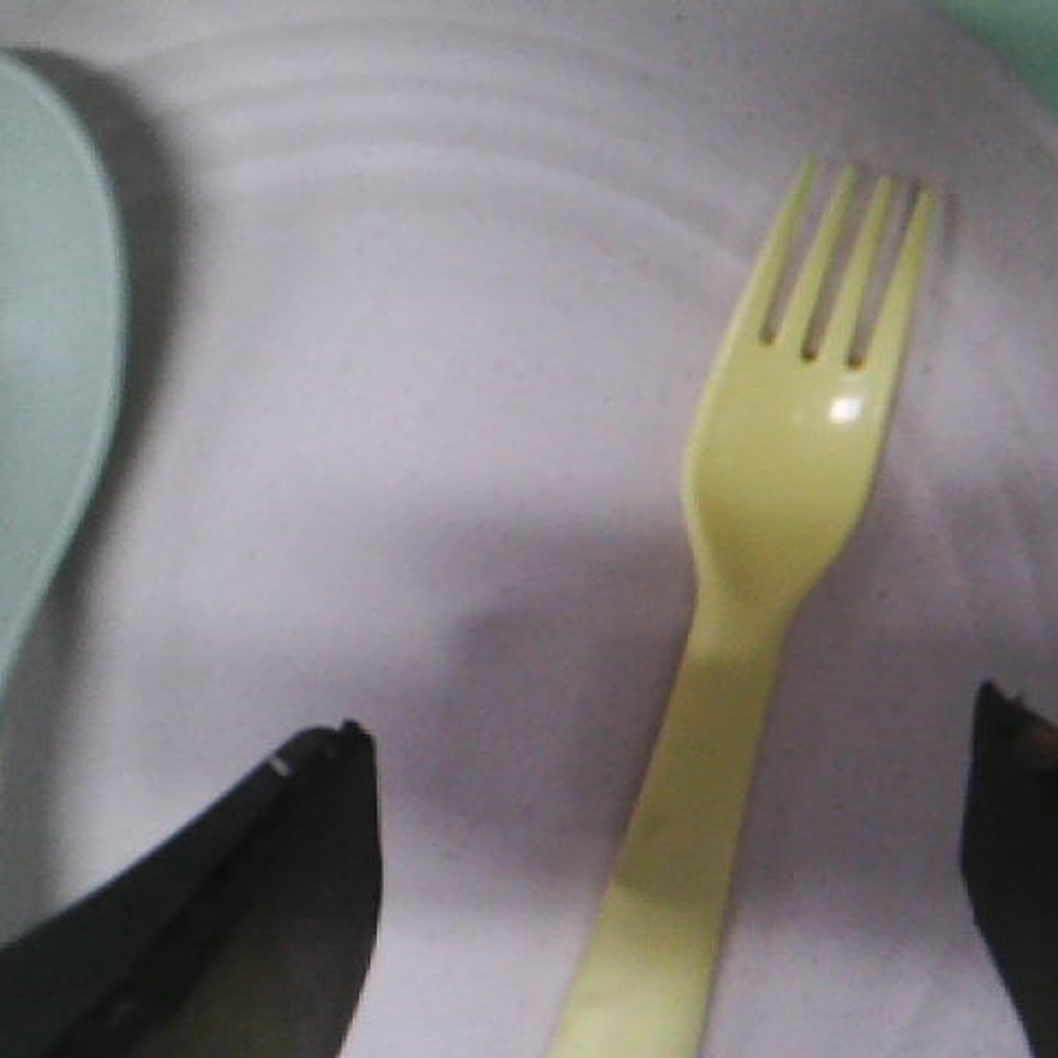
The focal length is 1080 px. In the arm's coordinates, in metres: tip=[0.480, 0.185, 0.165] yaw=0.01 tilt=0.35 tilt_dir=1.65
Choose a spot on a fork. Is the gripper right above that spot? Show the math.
Fork: pixel (796, 402)
Spot straight below the gripper: (676, 730)
Offset right in the picture ≈ 0.017 m
Offset up in the picture ≈ 0.046 m
Picture right, in the arm's axes = (cos(yaw), sin(yaw)) = (cos(0.01), sin(0.01)) = (1.000, 0.010)
Picture up, in the arm's axes = (-sin(yaw), cos(yaw)) = (-0.010, 1.000)
Move = offset right × picture right + offset up × picture up = 0.017 × (1.000, 0.010) + 0.046 × (-0.010, 1.000) = (0.017, 0.046) m
Goal = tip + move = (0.480, 0.185) + (0.017, 0.046) = (0.497, 0.231) m
Distance to move = √(0.017² + 0.046²) = 0.049 m
Lined up (within 0.02 m)? 0.049 ≥ 0.02, so no
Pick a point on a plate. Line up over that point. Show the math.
Plate: pixel (455, 241)
Spot straight below the gripper: (676, 730)
Offset right in the picture ≈ -0.030 m
Offset up in the picture ≈ 0.069 m
Picture right, in the arm's axes = (cos(yaw), sin(yaw)) = (cos(0.01), sin(0.01)) = (1.000, 0.010)
Picture up, in the arm's axes = (-sin(yaw), cos(yaw)) = (-0.010, 1.000)
Move = offset right × picture right + offset up × picture up = -0.030 × (1.000, 0.010) + 0.069 × (-0.010, 1.000) = (-0.031, 0.069) m
Goal = tip + move = (0.480, 0.185) + (-0.031, 0.069) = (0.449, 0.254) m
Distance to move = √((-0.031)² + 0.069²) = 0.076 m
Lined up already (within 0.02 m)? 0.076 ≥ 0.02, so no
